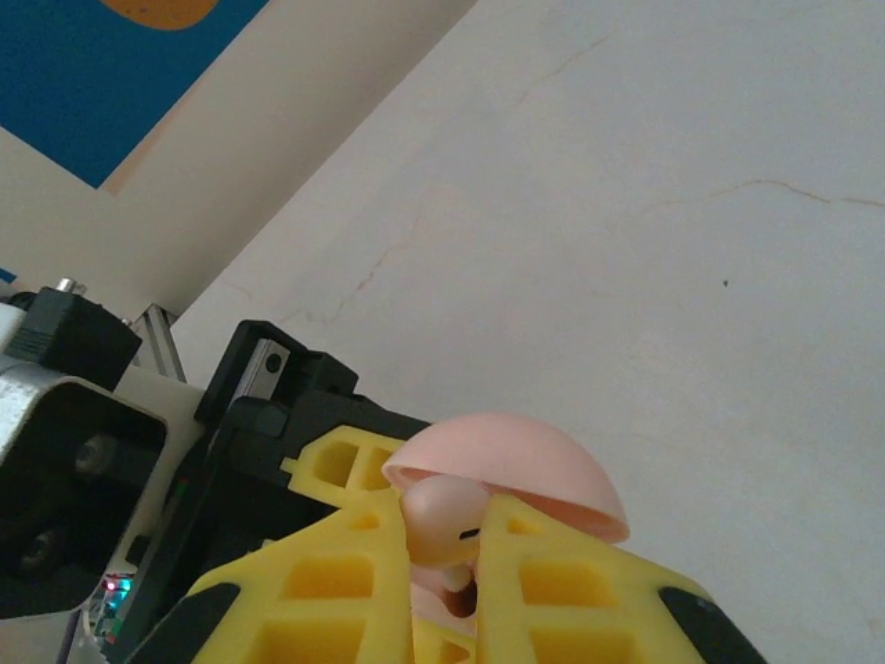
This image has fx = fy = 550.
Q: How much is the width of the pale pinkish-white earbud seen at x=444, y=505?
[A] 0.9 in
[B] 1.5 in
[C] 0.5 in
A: C
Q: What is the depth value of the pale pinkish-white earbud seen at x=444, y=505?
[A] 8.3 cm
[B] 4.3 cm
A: A
